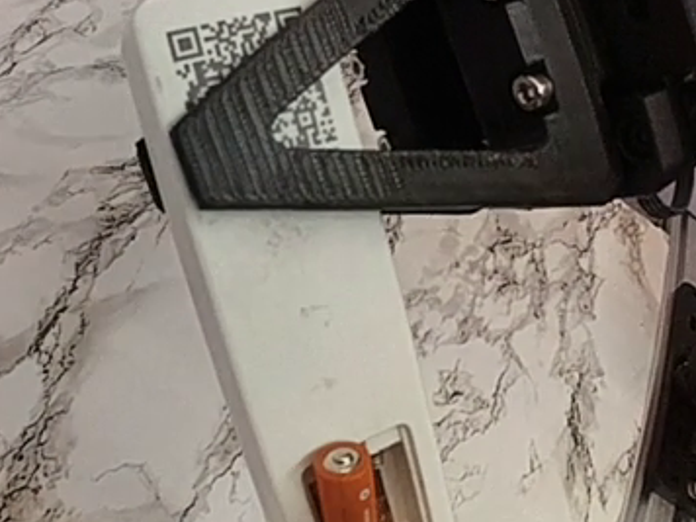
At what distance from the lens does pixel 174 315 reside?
1.074 feet

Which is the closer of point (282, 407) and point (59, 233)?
point (282, 407)

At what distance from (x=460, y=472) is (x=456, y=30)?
0.850 ft

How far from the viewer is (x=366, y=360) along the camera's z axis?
0.396 feet

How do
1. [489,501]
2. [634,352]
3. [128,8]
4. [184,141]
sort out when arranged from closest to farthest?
1. [184,141]
2. [489,501]
3. [634,352]
4. [128,8]

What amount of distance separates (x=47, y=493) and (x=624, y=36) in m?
0.265

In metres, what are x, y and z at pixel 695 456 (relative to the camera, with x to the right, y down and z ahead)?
(0.226, 0.126, 0.377)

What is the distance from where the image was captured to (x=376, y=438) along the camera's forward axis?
0.407 ft

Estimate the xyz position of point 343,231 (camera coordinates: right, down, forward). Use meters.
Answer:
(-0.001, -0.005, 0.117)

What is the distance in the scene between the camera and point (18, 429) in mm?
261

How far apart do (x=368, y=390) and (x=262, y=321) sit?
25mm

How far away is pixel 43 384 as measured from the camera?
0.278m

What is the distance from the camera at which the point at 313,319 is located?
11.6 centimetres

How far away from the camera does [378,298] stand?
0.397 ft

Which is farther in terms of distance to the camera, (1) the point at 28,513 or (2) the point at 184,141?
(1) the point at 28,513

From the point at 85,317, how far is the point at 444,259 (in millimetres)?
225

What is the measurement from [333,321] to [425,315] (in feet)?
0.899

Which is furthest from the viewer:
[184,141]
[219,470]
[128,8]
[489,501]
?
[128,8]

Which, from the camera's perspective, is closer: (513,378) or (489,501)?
(489,501)

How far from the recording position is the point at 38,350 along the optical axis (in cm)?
28.7

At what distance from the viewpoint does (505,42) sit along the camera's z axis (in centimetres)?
11.4

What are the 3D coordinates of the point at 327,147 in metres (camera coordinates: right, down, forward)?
(-0.003, -0.019, 0.110)
